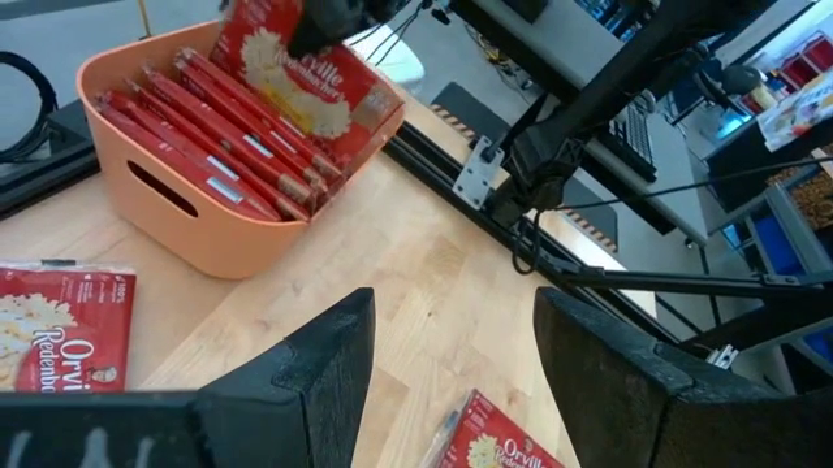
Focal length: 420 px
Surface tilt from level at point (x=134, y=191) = 85 degrees
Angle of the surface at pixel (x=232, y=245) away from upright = 8 degrees
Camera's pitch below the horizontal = 42 degrees
